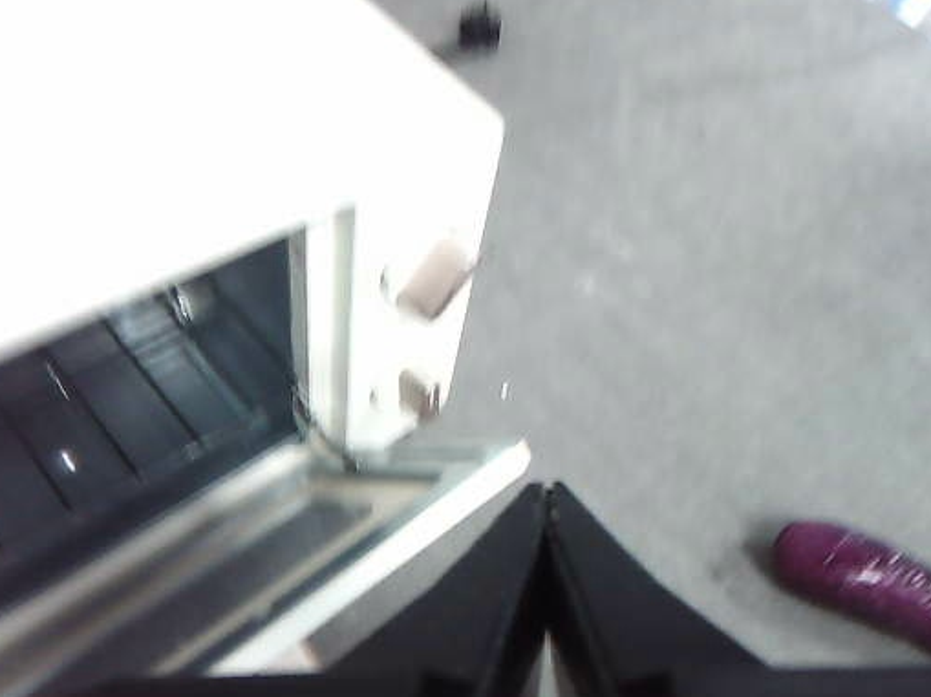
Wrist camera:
- How far should you strafe to line up with the eggplant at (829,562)? Answer in inches. Use signs: + is left.
= -5.6
- Along the gripper's pointing direction, would the eggplant lie beyond a 20 in advance?
= no
- In the wrist image, what vertical offset does the eggplant have from the end effector's pointing axis? Answer in inches. Count down as positive.
= 7.1
